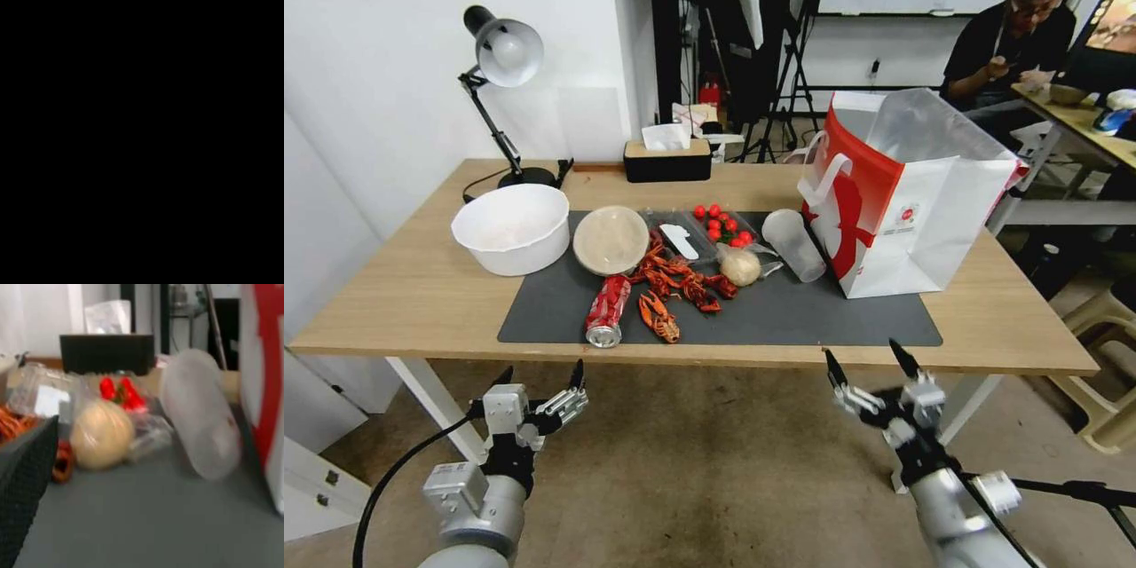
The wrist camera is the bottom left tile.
The actual distance between the cup located at <199, 413> and the point at <272, 545> is close to 12.5 cm.
The point at <68, 452> lies at roughly 33.5 cm from the camera.
Comparing how far the point at <181, 331> and the cup located at <199, 413> are from the camera, the farther is the point at <181, 331>.
The point at <78, 541> and the point at <80, 497> are 5.7 cm apart.
Out of the point at <272, 545> and the point at <144, 468>, closest to the camera is the point at <272, 545>.
Measured from the camera, the point at <229, 446> is 31.0 cm away.
The range from the camera to the point at <80, 497> is 30.5 cm.
